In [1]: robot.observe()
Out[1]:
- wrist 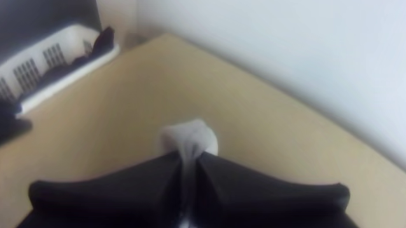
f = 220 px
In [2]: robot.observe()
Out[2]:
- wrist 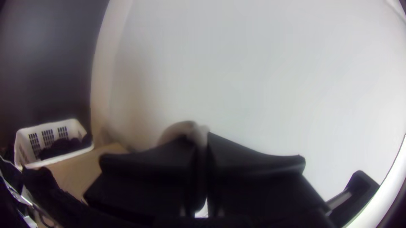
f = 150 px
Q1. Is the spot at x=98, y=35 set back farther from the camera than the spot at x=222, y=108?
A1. Yes

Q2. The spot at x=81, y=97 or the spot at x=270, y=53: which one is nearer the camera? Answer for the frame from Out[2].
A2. The spot at x=270, y=53 is closest.

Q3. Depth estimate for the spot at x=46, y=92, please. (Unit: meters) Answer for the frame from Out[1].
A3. 0.418 metres, roughly.

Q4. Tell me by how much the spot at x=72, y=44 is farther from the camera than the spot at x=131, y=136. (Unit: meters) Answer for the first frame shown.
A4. Just about 0.370 metres.

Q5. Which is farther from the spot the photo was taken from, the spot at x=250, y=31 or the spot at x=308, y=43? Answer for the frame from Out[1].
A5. The spot at x=250, y=31 is more distant.

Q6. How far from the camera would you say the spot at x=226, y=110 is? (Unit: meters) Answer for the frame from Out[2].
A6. About 0.527 metres from the camera.

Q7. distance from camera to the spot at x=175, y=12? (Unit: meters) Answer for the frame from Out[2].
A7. 0.608 metres, roughly.

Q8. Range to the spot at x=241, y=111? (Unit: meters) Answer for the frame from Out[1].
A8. That's 0.427 metres.

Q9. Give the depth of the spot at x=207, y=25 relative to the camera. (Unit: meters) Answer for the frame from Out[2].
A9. I'd estimate 0.533 metres.

